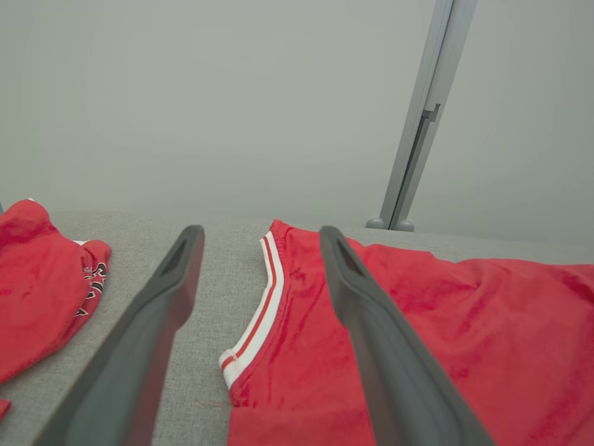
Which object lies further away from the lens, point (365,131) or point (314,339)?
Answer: Point (365,131)
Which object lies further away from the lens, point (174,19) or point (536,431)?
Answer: Point (174,19)
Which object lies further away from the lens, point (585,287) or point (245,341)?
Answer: Point (585,287)
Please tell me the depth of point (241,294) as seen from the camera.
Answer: Around 270 mm
